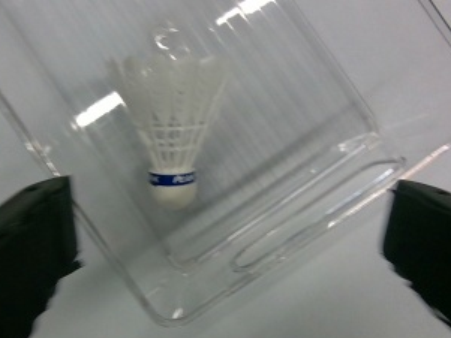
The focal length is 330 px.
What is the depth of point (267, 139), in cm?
19.8
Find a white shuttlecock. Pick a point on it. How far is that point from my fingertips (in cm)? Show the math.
Where the fingertips would meet: at (227, 201), depth ≈ 11.4 cm
White shuttlecock: at (170, 87), depth ≈ 17.9 cm
Ahead = object depth - fingertip depth = 17.9 - 11.4 = 6.5 cm
Right of the fingertips ≈ -2.6 cm
Down from the fingertips ≈ -5.8 cm
Total distance = sqrt(ahead^2 + right^2 + down^2) = sqrt(6.5^2 + (-2.6)^2 + (-5.8)^2) = 9.1 cm
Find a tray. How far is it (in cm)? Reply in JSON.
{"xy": [357, 91], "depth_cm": 19.8}
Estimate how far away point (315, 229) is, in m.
0.199
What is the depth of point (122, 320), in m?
0.200
